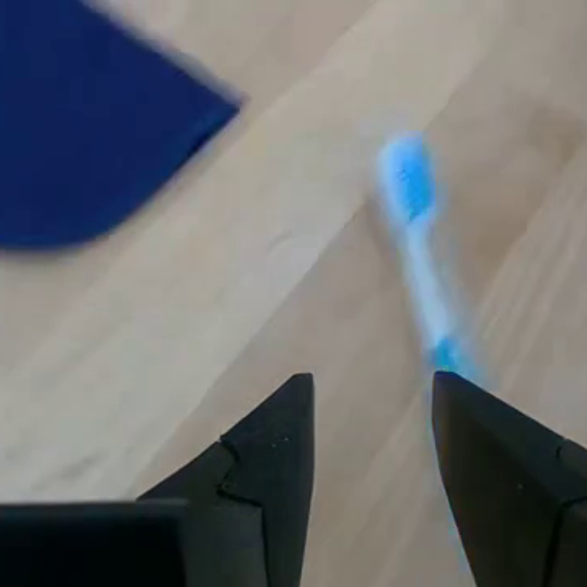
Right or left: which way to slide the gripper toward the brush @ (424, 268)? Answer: right
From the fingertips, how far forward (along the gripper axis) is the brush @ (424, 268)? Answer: 6.5 centimetres
